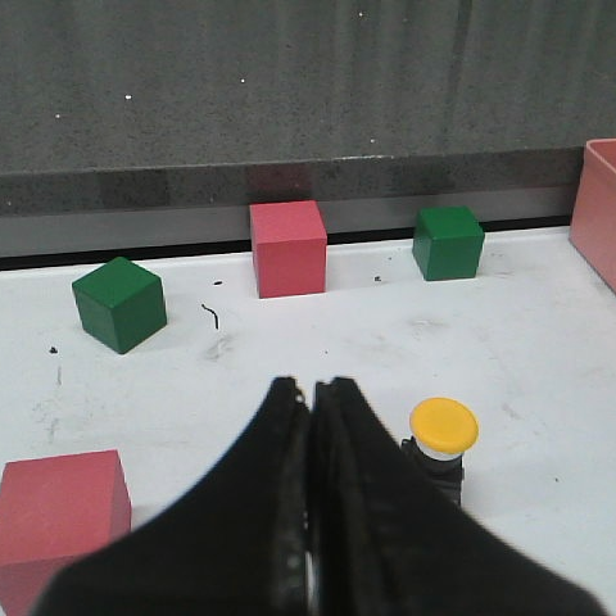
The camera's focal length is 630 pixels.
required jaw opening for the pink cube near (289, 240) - 6 cm.
